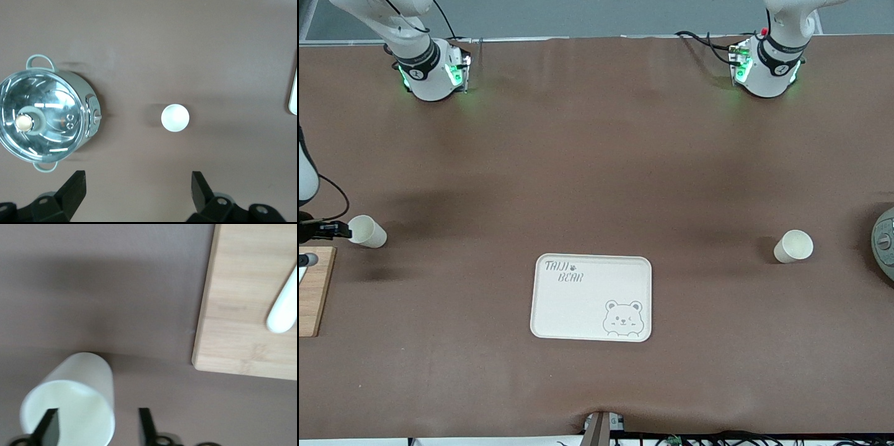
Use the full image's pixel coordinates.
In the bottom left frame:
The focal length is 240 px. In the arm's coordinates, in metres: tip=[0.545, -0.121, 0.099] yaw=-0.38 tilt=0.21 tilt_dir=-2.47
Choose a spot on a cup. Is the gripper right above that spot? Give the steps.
Cup: at (72, 412)
Going straight down, the gripper lands at: (104, 392)
Error right in the picture ≈ -0.038 m
Error up in the picture ≈ -0.043 m
Picture right, in the arm's axes = (cos(yaw), sin(yaw)) = (cos(-0.38), sin(-0.38)) = (0.929, -0.371)
Picture up, in the arm's axes = (-sin(yaw), cos(yaw)) = (0.371, 0.929)
Move = error right * picture right + error up * picture up = -0.038 * (0.929, -0.371) + (-0.043) * (0.371, 0.929) = (-0.051, -0.026) m
New position = tip + move = (0.545, -0.121) + (-0.051, -0.026) = (0.494, -0.147) m
Length of the move = sqrt((-0.051)^2 + (-0.026)^2) = 0.057 m
Lined up (within 0.02 m)? 0.057 >= 0.02, so no
